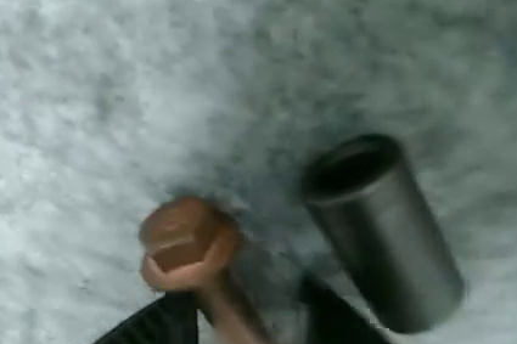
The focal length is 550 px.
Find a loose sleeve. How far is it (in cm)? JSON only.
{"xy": [380, 230], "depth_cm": 9.0}
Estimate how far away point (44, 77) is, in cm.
10.1
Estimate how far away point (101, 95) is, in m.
0.102
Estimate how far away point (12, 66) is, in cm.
10.1
